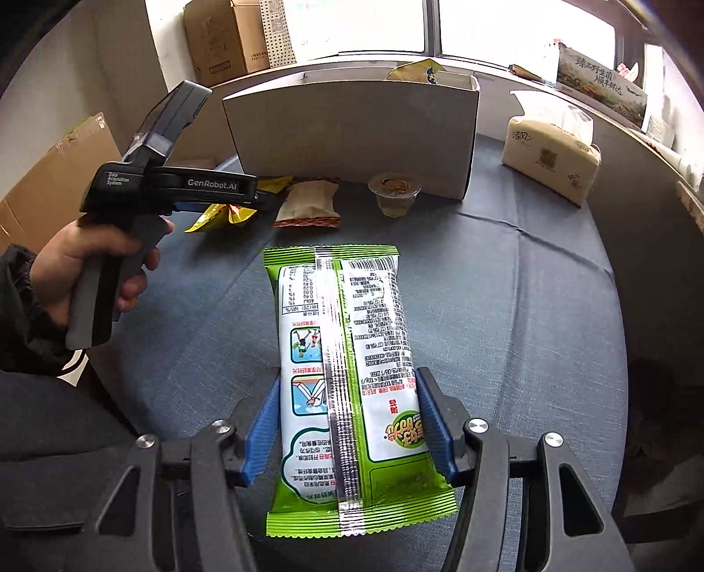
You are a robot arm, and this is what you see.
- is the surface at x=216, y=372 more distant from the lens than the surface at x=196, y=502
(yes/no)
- Yes
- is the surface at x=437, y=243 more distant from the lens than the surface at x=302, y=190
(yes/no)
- No
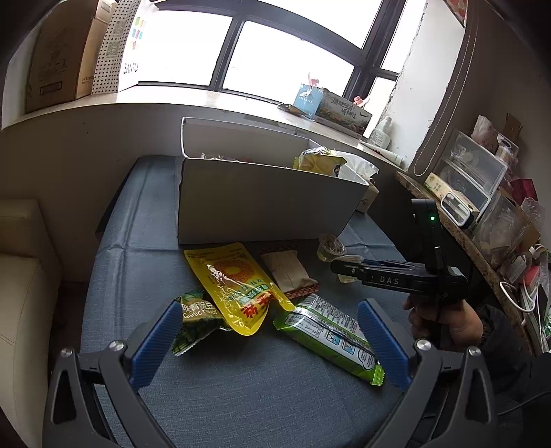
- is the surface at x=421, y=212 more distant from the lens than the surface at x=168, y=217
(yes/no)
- No
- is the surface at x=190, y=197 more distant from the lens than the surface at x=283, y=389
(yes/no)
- Yes
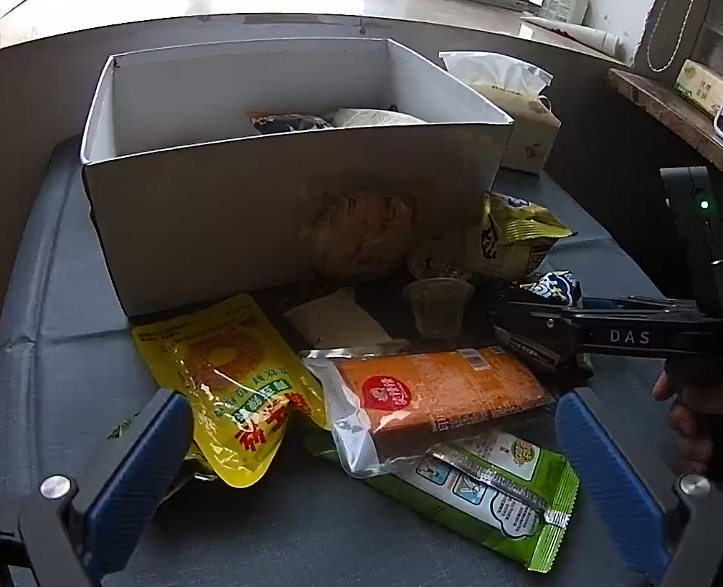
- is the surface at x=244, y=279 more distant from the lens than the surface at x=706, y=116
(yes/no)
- No
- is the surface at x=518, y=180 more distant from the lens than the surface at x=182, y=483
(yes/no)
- Yes
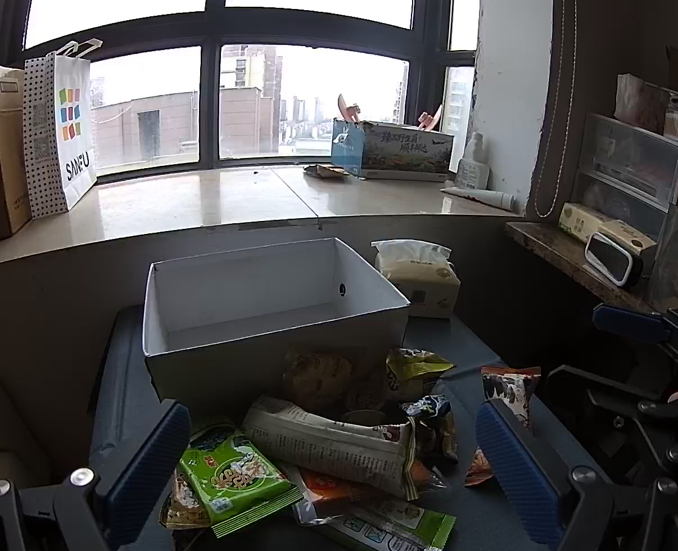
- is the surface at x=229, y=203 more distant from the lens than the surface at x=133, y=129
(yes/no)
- No
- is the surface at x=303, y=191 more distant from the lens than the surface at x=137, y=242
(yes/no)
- Yes
